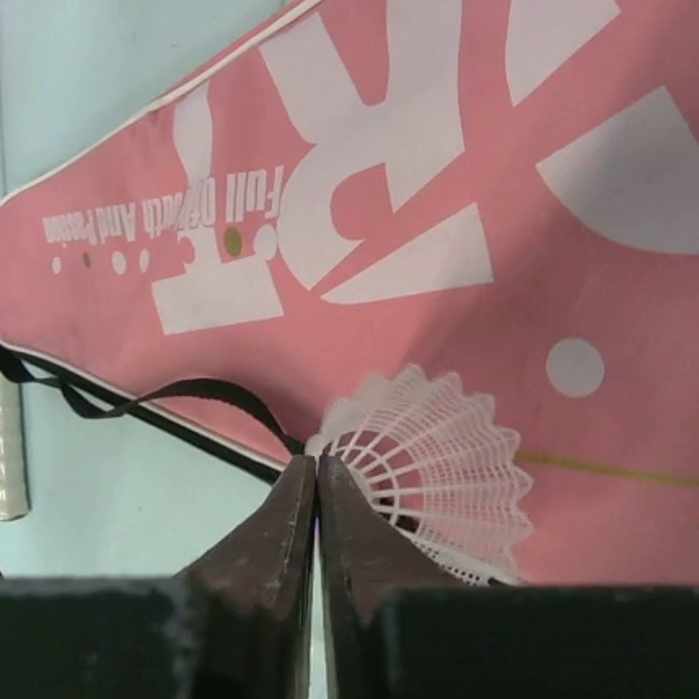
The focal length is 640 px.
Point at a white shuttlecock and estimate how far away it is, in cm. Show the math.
Position in the image: (429, 457)
Endpoints: (359, 390), (528, 534)
Apparent span = √((528 - 359)² + (534 - 390)²) = 222 px
Real span ≈ 7.1 cm
Distance = focal length · real span / apparent span = 640 · 7.1 / 222 = 20.5 cm
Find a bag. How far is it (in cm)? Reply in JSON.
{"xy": [566, 204], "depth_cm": 15.8}
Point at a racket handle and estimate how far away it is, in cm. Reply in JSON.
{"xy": [8, 479], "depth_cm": 48.8}
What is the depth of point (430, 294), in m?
0.192
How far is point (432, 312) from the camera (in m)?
0.193
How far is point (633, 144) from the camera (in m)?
0.145
